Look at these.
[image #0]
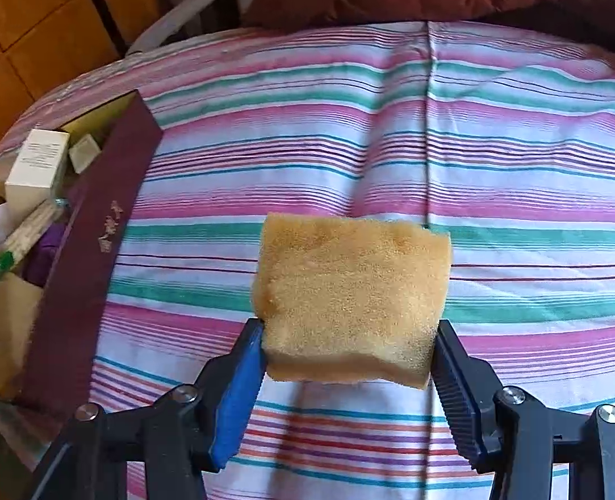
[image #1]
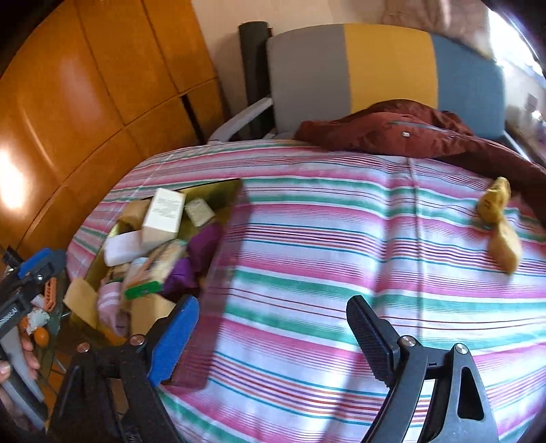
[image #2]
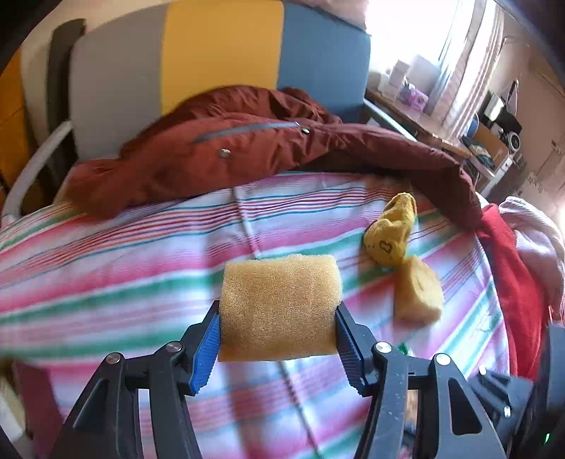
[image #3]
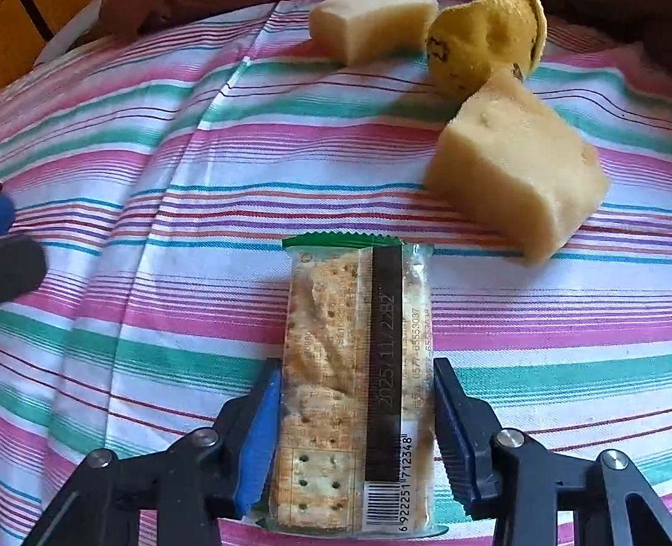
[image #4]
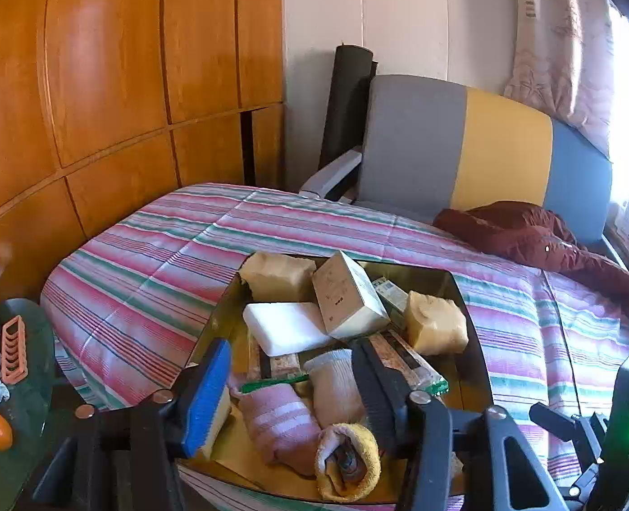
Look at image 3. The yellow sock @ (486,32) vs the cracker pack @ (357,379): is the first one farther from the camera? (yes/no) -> Yes
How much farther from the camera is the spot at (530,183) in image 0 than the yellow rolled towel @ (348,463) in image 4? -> 3.6 centimeters
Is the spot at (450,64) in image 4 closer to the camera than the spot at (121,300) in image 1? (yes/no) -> No
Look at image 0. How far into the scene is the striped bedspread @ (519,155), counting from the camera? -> 19.3 centimeters
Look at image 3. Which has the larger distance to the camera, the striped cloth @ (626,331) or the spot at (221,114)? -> The spot at (221,114)
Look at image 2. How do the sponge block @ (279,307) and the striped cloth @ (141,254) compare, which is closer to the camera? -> The sponge block
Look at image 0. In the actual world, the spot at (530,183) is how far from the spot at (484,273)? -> 7.4 centimeters
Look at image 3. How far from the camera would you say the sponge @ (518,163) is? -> 11.4 centimeters
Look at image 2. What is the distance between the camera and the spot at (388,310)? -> 19.1 centimeters
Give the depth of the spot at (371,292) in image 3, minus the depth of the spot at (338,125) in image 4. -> -95.4 centimeters
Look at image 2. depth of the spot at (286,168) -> 25.2 centimeters
